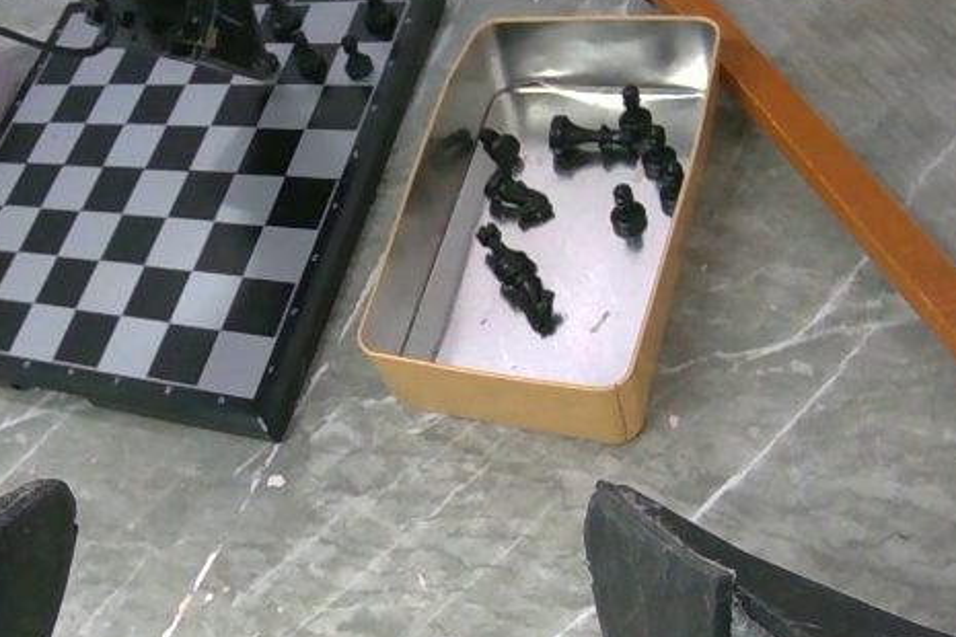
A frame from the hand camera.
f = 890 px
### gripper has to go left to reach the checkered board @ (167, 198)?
yep

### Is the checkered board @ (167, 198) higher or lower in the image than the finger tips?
higher

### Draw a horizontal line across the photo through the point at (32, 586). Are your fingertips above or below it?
above

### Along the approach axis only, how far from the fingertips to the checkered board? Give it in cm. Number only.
32.6

